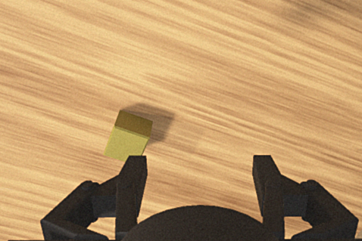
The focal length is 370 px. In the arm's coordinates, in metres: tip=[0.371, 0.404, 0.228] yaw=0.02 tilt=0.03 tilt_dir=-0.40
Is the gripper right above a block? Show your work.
Block: pixel (128, 136)
Where the gripper would land: (194, 66)
Error right in the picture ≈ -0.053 m
Error up in the picture ≈ -0.046 m
Picture right, in the arm's axes = (cos(yaw), sin(yaw)) = (cos(0.02), sin(0.02)) = (1.000, 0.020)
Picture up, in the arm's axes = (-sin(yaw), cos(yaw)) = (-0.020, 1.000)
Move = error right × picture right + error up × picture up = -0.053 × (1.000, 0.020) + (-0.046) × (-0.020, 1.000) = (-0.052, -0.047) m
New position = tip + move = (0.371, 0.404) + (-0.052, -0.047) = (0.319, 0.357) m
Length of the move = √((-0.052)² + (-0.047)²) = 0.070 m
Lined up (within 0.02 m)? 0.070 ≥ 0.02, so no
